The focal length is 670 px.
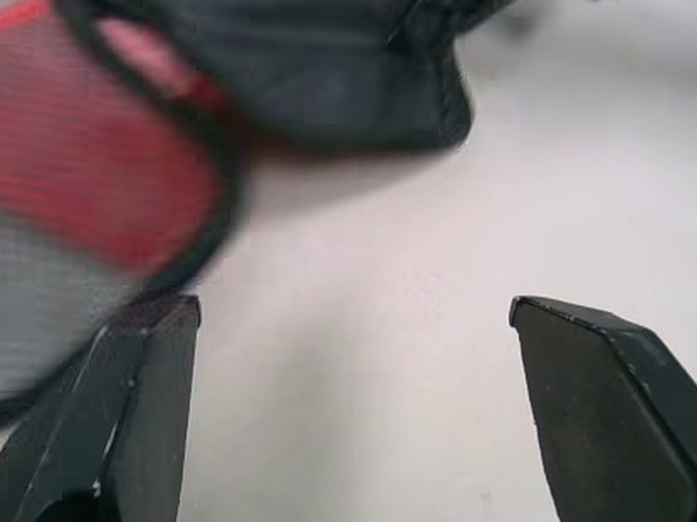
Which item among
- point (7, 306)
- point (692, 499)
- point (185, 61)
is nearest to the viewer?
point (692, 499)

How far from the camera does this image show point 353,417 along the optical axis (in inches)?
6.65

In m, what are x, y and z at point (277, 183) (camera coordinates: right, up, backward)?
(-0.023, 0.025, -0.211)

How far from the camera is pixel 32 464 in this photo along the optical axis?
0.060m

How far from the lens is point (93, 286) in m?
0.164

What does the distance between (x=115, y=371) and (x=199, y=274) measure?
114 millimetres

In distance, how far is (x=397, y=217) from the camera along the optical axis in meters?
0.216

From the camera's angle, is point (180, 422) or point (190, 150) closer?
point (180, 422)

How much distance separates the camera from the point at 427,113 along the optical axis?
0.781 feet

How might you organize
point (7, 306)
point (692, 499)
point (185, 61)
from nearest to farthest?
point (692, 499) → point (7, 306) → point (185, 61)

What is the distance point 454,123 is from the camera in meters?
0.242

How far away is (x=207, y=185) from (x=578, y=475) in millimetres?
137

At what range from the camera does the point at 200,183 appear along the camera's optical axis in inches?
7.49

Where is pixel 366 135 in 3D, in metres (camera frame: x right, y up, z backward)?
(0.006, 0.042, -0.224)

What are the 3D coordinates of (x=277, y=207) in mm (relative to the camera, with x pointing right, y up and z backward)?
(-22, 17, -206)

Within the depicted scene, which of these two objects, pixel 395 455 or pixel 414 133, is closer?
pixel 395 455

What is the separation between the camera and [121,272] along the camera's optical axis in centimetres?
16.9

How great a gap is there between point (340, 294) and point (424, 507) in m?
0.063

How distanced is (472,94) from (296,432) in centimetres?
16.0

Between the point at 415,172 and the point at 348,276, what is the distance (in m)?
0.054

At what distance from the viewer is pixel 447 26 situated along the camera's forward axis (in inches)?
9.69

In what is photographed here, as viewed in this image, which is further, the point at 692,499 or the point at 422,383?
the point at 422,383

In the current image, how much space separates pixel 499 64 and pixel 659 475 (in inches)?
9.37
